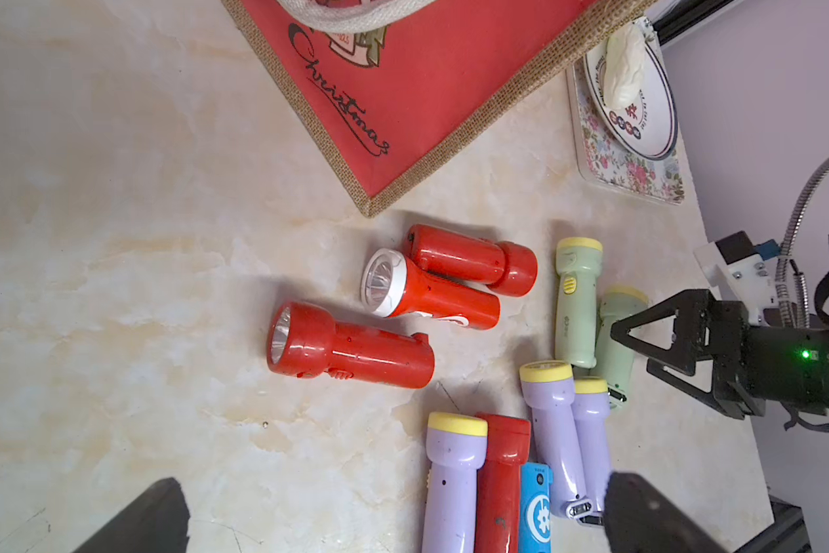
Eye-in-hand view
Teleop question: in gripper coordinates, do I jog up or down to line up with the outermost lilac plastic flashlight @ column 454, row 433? down
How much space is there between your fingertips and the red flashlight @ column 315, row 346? 18.8 centimeters
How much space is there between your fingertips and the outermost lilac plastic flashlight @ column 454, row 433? 24.2 centimeters
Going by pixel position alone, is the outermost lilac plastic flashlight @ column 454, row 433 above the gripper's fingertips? yes
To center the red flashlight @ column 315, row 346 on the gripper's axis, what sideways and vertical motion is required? left 4.9 centimeters, down 8.4 centimeters
